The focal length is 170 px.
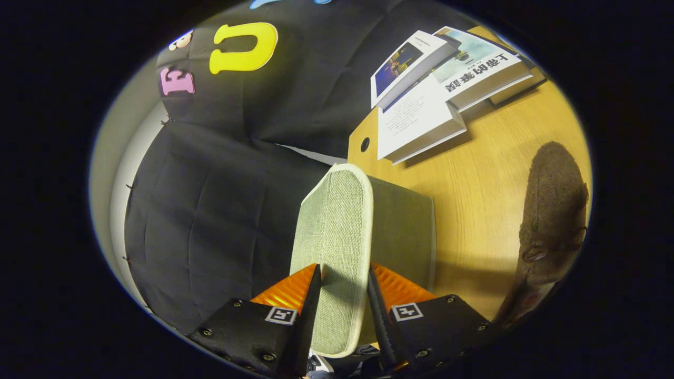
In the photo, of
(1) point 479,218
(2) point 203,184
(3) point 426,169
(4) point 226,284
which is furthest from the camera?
(2) point 203,184

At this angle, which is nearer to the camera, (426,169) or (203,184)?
(426,169)

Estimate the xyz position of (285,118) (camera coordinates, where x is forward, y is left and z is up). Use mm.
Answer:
(639, 245, 365)

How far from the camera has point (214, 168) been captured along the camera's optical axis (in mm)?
642

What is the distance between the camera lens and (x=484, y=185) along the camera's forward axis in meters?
0.168

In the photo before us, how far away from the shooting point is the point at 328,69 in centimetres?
40.7

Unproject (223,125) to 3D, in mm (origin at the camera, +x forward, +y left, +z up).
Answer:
(639, 603, 387)

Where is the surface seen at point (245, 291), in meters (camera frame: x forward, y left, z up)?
(0.538, 0.439, -0.521)

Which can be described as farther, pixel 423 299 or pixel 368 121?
pixel 368 121

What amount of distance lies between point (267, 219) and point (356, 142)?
0.555 m

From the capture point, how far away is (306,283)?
0.102m

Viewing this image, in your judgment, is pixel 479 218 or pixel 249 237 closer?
pixel 479 218

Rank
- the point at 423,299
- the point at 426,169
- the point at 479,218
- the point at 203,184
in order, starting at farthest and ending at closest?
the point at 203,184, the point at 426,169, the point at 479,218, the point at 423,299

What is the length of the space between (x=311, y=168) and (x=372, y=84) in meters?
0.646

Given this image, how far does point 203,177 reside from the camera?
0.604 metres

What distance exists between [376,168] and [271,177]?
549mm

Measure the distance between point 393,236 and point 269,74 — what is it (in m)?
0.662

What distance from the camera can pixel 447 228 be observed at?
21.1 cm

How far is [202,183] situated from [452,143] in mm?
919

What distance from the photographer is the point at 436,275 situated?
0.192m

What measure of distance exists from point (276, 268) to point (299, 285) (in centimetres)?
71.3

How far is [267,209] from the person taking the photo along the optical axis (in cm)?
73.7

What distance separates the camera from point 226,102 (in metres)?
0.503
